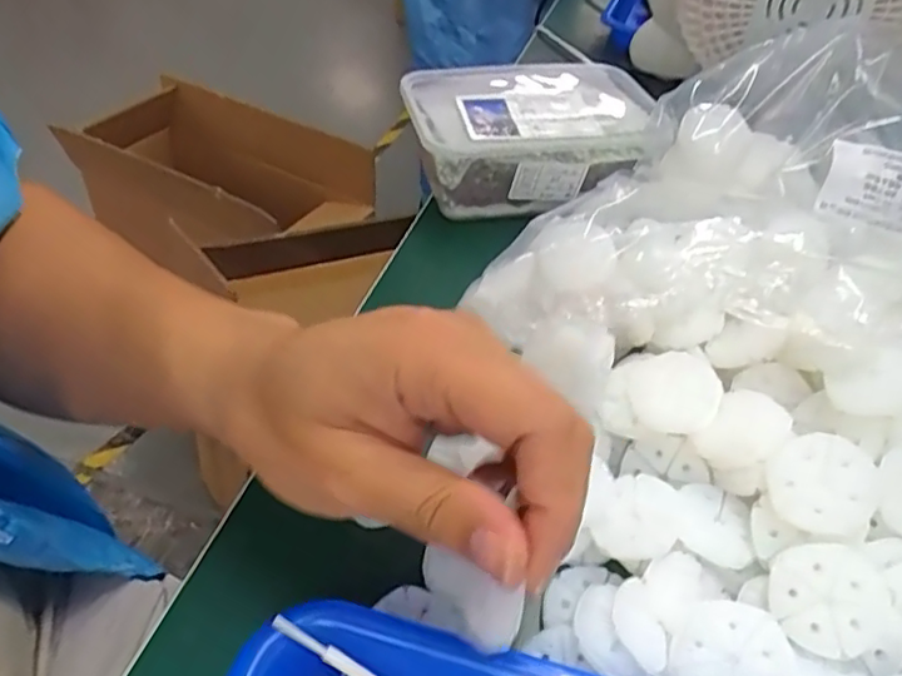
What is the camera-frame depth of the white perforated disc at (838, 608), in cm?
25.8
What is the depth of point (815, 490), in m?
0.268
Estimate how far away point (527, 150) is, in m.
0.470
